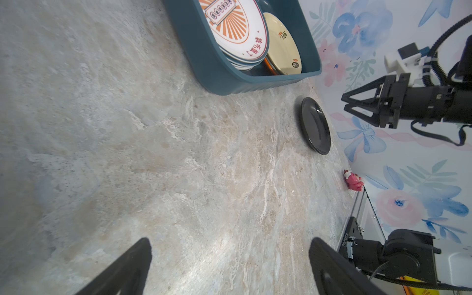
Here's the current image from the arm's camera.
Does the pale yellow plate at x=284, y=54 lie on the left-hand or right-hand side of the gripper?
Right.
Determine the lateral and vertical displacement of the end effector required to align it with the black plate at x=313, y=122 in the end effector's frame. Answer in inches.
Right by 8.7 in and down by 2.0 in.
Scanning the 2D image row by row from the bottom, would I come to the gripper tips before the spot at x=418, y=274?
No.
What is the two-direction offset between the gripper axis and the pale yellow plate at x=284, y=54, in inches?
Right by 5.0 in and up by 4.0 in.
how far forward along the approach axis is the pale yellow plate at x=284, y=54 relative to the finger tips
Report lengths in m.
0.398 m.
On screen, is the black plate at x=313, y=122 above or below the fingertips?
Above.
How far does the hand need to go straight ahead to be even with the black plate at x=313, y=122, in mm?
371 mm.
